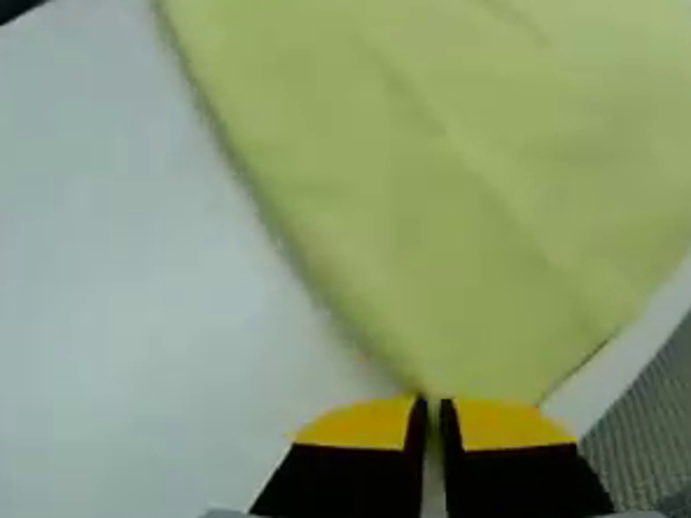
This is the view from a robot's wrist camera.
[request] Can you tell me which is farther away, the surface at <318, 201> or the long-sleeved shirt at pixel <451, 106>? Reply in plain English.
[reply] The long-sleeved shirt at pixel <451, 106> is the more distant one.
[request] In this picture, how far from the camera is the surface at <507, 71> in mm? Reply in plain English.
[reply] Depth: 193mm.
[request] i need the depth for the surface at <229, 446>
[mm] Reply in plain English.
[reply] Estimated at 123mm.
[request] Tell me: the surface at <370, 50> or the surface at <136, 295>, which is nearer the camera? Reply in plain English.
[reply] I'd say the surface at <136, 295>.
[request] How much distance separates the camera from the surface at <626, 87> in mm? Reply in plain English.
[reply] It's roughly 208mm from the lens.
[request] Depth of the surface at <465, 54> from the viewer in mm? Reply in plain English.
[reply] That's 192mm.
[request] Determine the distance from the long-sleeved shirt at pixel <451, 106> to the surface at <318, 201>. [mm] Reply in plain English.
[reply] About 68mm.
